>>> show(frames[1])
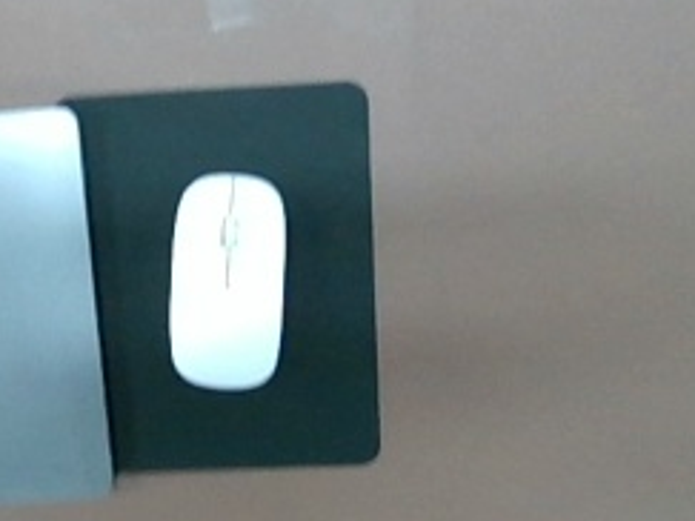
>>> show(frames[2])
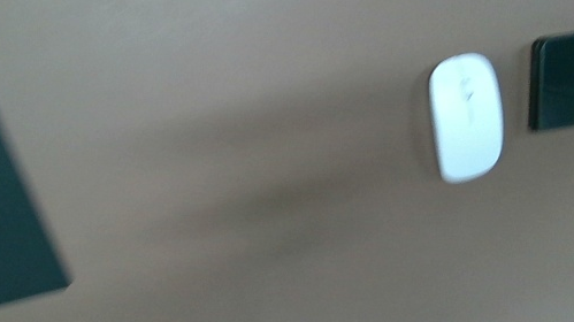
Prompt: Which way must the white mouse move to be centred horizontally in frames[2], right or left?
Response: left

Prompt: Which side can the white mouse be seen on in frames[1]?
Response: left

